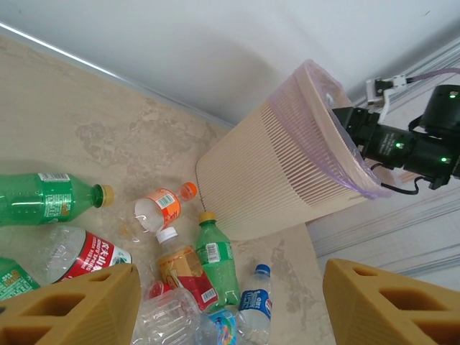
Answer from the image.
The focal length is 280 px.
Query: Toward the yellow cap located at (108, 190) in the image: is the coloured label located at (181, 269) moved up or down?
(a) down (b) up
Result: b
Query: The yellow cap located at (108, 190) stays put; if you carried the green bottle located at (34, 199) there, would you move it right or left across the image?
(a) right (b) left
Result: a
Query: From the camera's view, to reach the coloured label, which way must the green bottle travel horizontally?
(a) right (b) left
Result: a
Query: is the green bottle down or up from the coloured label in the frame
(a) up (b) down
Result: a
